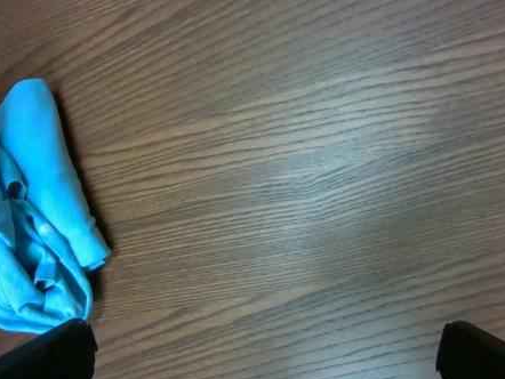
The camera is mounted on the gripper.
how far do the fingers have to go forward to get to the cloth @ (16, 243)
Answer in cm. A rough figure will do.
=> About 20 cm
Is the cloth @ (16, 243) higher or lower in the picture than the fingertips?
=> Higher
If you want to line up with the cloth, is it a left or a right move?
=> Left
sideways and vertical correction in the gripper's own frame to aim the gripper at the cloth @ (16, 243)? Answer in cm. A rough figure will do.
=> 21 cm to the left and 9 cm down
